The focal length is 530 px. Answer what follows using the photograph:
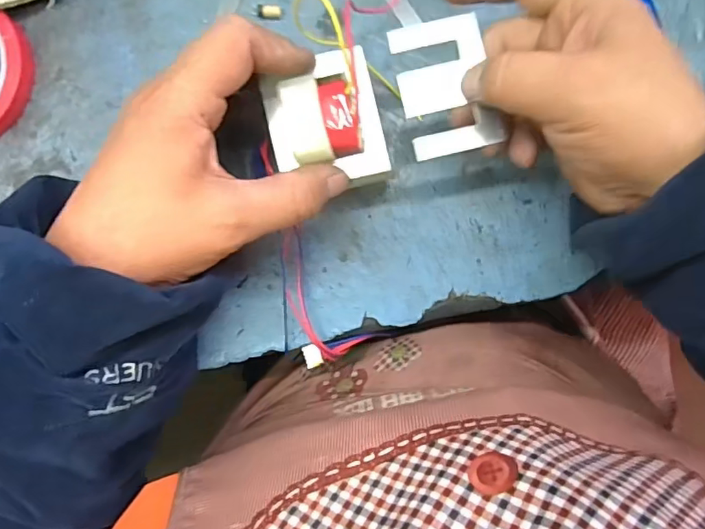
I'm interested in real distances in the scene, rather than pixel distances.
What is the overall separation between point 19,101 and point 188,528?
26.4 cm

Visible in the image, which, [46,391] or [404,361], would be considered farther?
[404,361]

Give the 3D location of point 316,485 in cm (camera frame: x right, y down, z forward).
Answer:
(-1.3, 8.5, 21.5)

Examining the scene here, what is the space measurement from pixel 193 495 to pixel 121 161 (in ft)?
0.490

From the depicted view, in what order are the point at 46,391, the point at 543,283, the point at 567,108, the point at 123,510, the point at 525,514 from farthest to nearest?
the point at 543,283, the point at 123,510, the point at 46,391, the point at 567,108, the point at 525,514

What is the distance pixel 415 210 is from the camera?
0.318m

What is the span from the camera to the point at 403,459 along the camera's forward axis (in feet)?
0.681

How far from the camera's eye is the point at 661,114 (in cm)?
19.7

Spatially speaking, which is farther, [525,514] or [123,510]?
[123,510]

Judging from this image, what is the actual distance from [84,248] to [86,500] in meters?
0.121

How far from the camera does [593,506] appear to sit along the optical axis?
0.166 meters

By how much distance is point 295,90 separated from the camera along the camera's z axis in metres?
0.262

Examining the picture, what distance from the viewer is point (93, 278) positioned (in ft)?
0.727

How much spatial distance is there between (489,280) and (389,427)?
124 millimetres

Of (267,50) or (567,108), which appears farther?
(267,50)

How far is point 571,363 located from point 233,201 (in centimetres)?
25.5

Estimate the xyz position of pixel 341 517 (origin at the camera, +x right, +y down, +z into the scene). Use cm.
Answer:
(-0.3, 9.1, 20.1)

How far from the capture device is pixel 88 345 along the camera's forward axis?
23.2cm

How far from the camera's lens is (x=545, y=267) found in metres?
0.310

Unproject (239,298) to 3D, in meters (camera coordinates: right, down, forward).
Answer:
(-0.066, 0.019, 0.328)

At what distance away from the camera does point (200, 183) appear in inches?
9.13

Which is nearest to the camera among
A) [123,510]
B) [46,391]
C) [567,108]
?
[567,108]

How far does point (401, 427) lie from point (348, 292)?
11.3 cm
